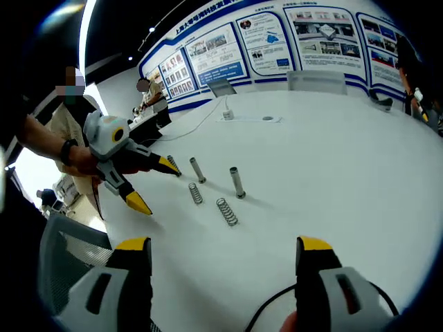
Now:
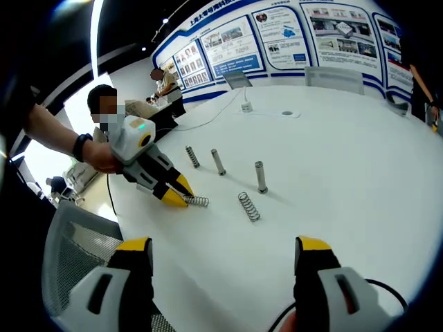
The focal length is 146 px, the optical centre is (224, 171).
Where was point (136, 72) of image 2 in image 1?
[122, 83]
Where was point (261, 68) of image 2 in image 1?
[245, 75]
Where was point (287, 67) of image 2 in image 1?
[271, 73]
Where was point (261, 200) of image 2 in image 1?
[240, 205]
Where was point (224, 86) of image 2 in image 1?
[209, 95]
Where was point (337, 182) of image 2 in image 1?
[317, 182]
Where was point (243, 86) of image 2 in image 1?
[226, 93]
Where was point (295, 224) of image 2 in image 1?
[275, 227]
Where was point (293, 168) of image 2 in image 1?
[272, 172]
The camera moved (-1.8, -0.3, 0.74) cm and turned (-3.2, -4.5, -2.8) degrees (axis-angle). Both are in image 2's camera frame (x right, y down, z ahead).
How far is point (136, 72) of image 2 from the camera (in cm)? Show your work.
In image 1: (122, 83)
Lens distortion: too large to triangulate
Depth by eye ≈ 308.8 cm
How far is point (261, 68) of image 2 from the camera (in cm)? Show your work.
In image 1: (245, 75)
Lens distortion: too large to triangulate
Depth by eye ≈ 181.1 cm
